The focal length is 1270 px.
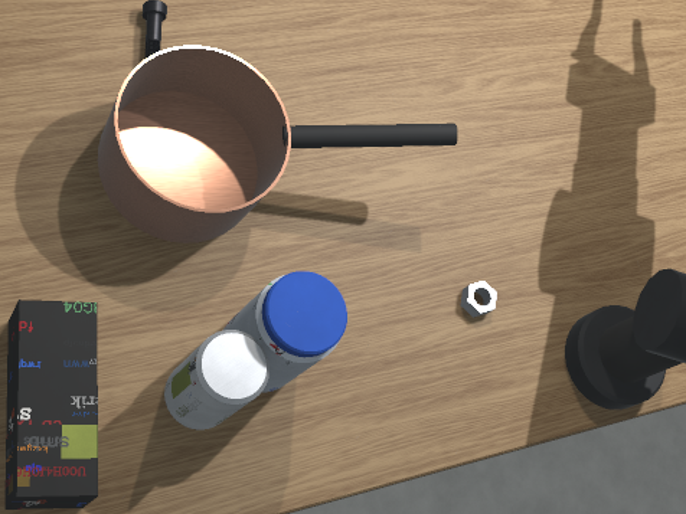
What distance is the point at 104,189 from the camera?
1.231 meters

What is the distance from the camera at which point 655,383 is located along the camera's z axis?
53.12 inches

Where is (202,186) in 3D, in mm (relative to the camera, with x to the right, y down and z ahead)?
(-140, -70, 1266)

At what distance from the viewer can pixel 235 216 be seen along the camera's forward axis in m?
1.200

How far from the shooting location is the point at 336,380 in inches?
49.50

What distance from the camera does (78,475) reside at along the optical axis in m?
1.066

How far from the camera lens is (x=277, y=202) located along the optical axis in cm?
129.5

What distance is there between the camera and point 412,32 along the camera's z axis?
4.666ft

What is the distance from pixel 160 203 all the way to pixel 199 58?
0.161 m

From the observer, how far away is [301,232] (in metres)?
1.294

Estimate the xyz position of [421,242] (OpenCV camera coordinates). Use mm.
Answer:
(83, -15, 1341)

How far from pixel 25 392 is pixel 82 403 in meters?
0.049

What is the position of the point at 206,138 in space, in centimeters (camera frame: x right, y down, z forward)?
(-13.8, -12.0, 128.4)

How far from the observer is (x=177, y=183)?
4.125ft
